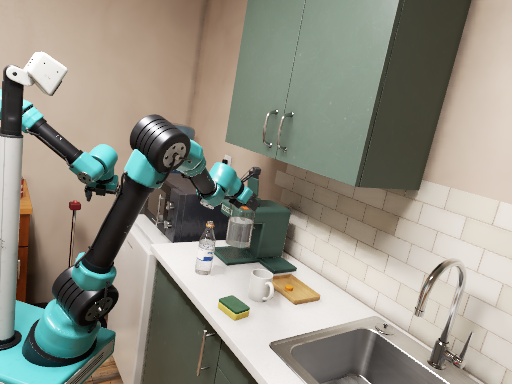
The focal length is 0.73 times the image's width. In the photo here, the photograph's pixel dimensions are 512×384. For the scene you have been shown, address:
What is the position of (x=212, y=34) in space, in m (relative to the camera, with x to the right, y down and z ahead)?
(-0.298, -1.081, 2.584)

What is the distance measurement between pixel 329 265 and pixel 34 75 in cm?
126.9

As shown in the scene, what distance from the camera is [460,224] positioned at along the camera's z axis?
1.178 metres

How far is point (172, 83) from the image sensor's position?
2.693m

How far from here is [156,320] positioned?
170.8 cm

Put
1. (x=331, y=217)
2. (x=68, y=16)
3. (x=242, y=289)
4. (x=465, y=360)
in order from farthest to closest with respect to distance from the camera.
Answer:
(x=68, y=16), (x=331, y=217), (x=242, y=289), (x=465, y=360)

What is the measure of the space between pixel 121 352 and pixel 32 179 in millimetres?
1215

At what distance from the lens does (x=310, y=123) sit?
1.269 meters

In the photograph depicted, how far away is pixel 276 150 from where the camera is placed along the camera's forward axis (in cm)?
141.9

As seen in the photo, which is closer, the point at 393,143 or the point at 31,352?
the point at 31,352

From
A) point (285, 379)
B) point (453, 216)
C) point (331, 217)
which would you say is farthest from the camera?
point (331, 217)

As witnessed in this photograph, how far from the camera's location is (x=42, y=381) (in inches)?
36.84

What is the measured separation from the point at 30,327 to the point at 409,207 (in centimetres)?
127.8

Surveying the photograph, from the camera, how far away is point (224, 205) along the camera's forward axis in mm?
1658

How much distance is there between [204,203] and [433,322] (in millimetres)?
849

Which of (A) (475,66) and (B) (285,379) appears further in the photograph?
(A) (475,66)

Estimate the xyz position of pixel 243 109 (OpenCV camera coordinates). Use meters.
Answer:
(-0.054, -0.354, 1.616)

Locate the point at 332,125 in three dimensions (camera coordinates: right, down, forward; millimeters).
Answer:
(241, -209, 1186)

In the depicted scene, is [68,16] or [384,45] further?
[68,16]

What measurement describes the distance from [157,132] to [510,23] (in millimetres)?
1039

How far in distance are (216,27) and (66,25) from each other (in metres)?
0.920

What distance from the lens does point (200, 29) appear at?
2.697 metres

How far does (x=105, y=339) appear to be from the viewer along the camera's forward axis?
113.2 cm
